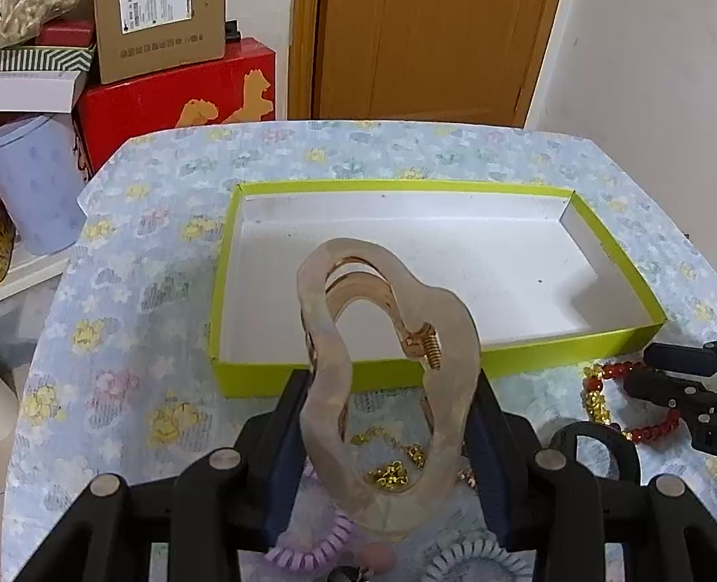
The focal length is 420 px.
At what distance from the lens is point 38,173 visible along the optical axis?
1.708 feet

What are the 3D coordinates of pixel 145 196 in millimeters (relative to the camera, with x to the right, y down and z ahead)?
(-184, -79, 319)

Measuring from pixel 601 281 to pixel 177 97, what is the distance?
28.99 inches

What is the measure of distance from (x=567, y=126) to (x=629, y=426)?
4.756 feet

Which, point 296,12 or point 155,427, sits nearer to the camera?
point 155,427

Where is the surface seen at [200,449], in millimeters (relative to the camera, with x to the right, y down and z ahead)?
(-77, 77, 183)

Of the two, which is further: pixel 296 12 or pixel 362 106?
pixel 362 106

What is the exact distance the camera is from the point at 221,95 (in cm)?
71.0

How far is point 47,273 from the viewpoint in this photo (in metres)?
0.604

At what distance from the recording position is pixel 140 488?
0.238 feet

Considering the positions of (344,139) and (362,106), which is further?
(362,106)

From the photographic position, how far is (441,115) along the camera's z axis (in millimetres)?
1196

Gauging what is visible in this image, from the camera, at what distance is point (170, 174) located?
343 mm

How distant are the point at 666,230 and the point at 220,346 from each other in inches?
17.30

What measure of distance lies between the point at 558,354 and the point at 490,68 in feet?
4.017

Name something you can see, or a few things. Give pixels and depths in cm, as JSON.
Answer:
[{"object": "lime-green box", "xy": [269, 379], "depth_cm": 19.3}]

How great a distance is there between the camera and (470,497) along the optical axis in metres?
0.176

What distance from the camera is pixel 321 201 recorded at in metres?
0.298
